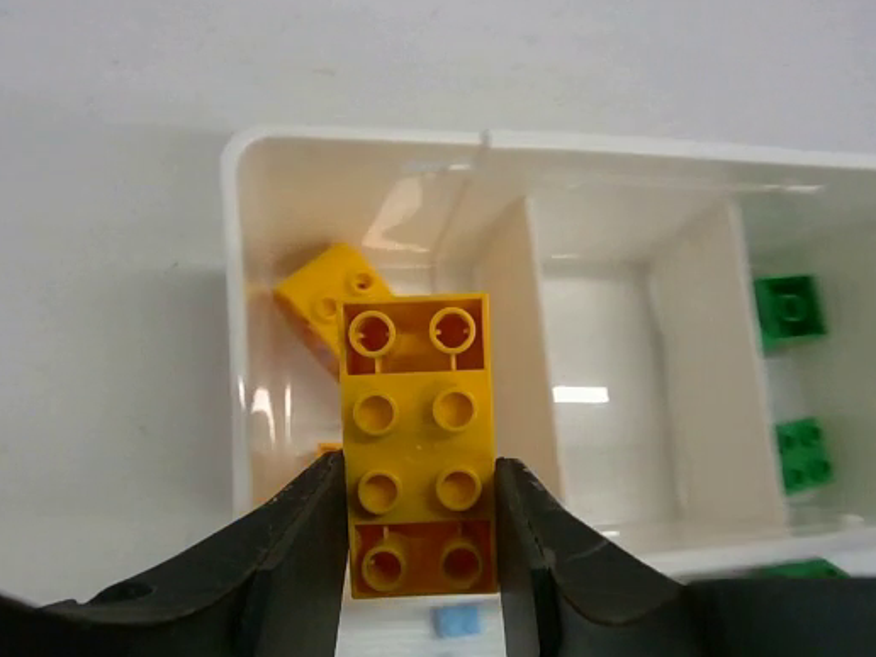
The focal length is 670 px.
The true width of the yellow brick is 1.3 inches.
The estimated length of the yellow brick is 2.5 inches.
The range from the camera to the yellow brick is 5.5 inches.
